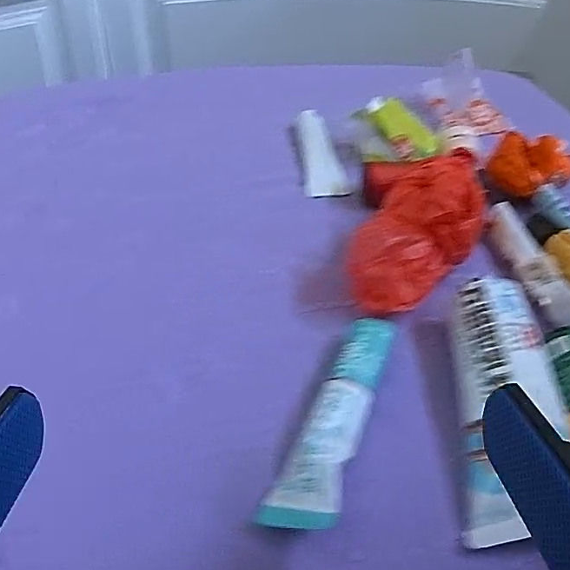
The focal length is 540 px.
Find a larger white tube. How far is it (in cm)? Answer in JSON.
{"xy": [506, 341], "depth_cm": 17.4}
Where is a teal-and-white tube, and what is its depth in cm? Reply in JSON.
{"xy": [328, 429], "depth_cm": 16.5}
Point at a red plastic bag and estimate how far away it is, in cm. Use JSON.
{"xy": [415, 237], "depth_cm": 21.1}
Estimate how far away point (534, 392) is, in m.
0.157
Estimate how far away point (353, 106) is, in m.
0.396
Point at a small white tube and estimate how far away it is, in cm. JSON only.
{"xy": [321, 155], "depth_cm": 32.2}
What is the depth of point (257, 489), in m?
0.160
